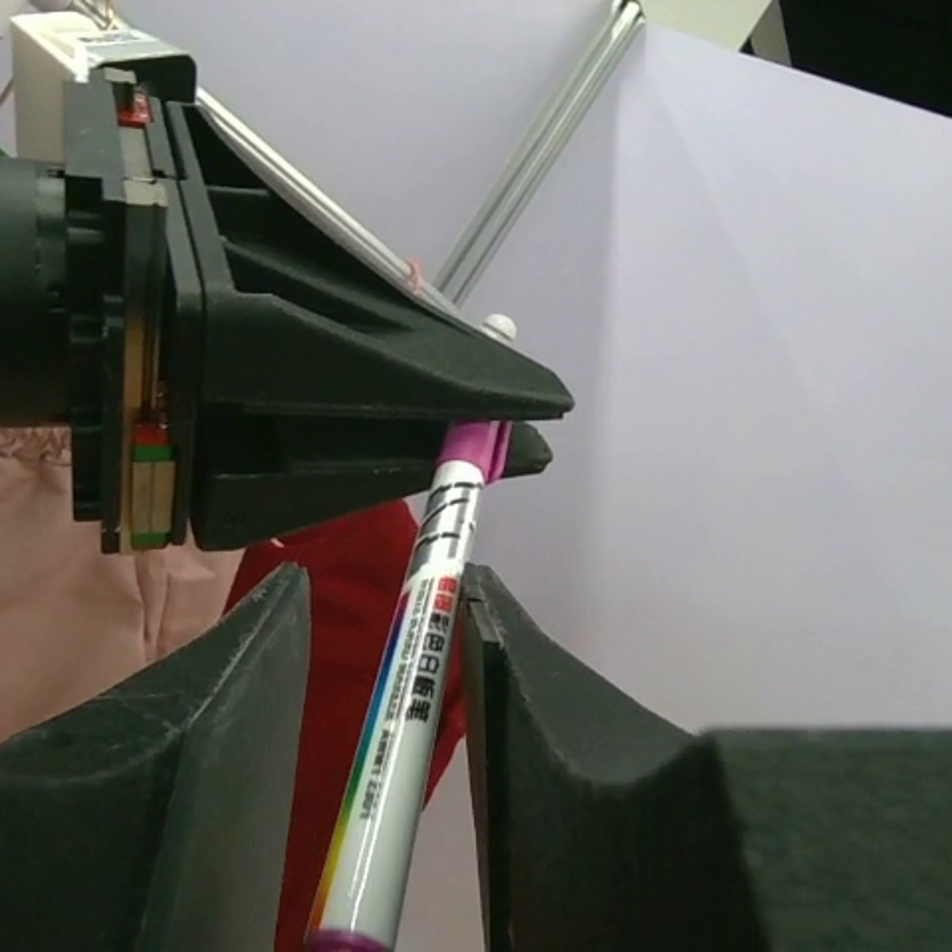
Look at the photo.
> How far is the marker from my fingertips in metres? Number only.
0.055
